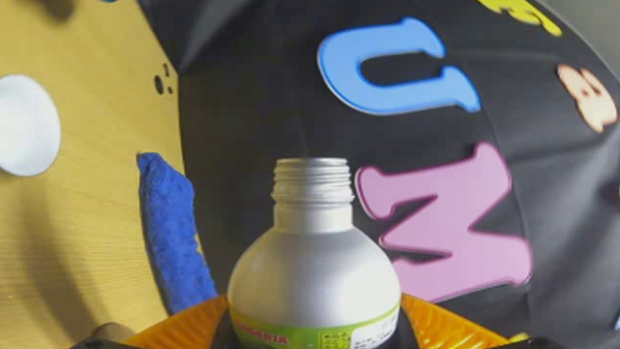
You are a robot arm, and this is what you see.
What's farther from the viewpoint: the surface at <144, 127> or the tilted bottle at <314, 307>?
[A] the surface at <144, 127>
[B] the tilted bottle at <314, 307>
A

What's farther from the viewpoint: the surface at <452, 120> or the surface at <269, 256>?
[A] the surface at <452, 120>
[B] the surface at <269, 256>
A

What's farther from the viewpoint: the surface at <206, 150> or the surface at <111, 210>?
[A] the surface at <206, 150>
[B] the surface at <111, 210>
A

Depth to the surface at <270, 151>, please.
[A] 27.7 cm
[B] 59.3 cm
B

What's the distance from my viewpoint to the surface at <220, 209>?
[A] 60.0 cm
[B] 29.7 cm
A

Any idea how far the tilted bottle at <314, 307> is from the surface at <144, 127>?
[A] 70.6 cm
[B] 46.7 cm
B

